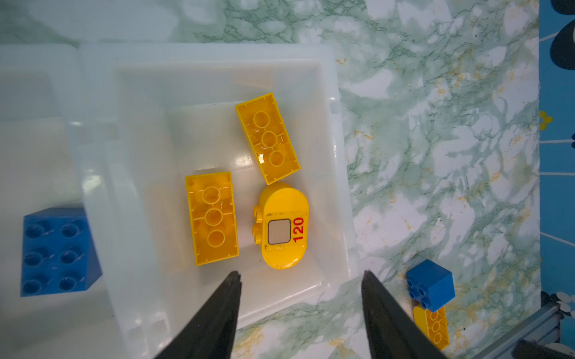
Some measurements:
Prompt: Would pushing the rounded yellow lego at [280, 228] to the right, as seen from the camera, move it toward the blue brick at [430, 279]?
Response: yes

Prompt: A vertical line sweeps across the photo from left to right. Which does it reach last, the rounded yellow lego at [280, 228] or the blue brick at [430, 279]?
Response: the blue brick

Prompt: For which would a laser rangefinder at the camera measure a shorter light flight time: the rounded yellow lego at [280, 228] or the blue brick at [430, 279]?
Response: the rounded yellow lego

